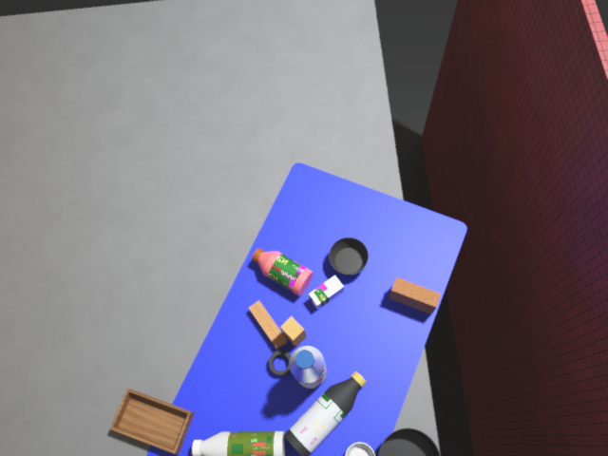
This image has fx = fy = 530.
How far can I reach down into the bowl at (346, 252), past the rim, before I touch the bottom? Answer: 3.3 centimetres
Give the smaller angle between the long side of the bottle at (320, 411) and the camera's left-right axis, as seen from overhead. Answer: 44 degrees
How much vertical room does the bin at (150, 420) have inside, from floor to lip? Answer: 2.4 centimetres
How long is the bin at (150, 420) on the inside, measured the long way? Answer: 12.8 centimetres
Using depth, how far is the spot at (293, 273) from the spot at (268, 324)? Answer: 11.5 centimetres
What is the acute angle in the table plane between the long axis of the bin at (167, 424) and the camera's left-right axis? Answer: 19 degrees
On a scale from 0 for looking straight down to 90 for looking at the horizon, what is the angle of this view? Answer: 22 degrees
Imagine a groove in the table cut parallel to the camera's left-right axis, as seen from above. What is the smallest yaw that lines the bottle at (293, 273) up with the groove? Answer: 32 degrees
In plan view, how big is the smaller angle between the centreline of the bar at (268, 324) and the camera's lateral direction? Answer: 54 degrees
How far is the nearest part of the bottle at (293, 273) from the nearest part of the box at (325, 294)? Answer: 1.7 centimetres
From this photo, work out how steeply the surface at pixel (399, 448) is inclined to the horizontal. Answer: 0 degrees
